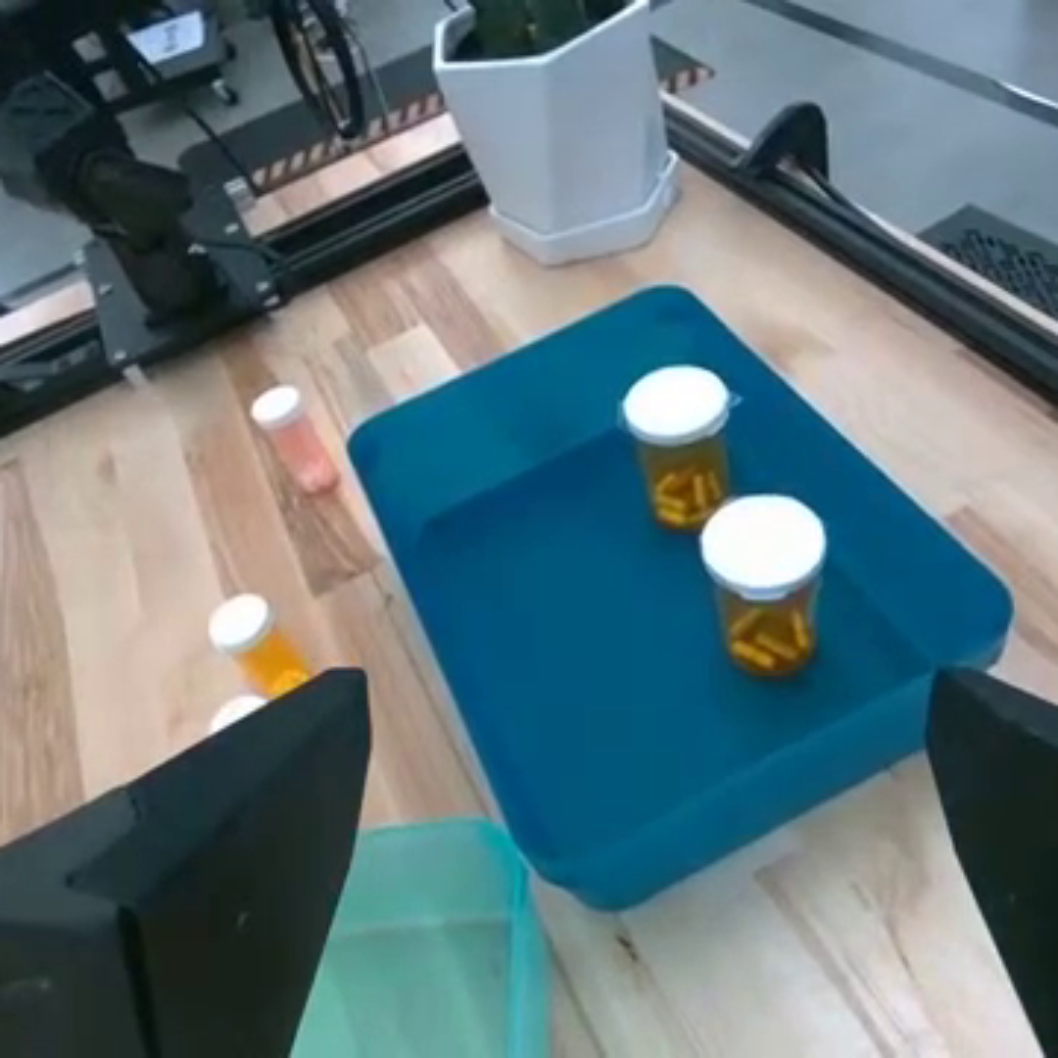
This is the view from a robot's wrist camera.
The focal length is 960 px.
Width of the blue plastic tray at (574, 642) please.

206 mm

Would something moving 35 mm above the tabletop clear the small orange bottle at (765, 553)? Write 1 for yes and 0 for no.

0

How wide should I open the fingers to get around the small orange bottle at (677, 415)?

38 mm

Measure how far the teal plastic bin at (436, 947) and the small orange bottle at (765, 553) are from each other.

191 mm

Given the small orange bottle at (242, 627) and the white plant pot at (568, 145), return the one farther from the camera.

The white plant pot

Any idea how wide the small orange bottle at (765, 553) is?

37 mm

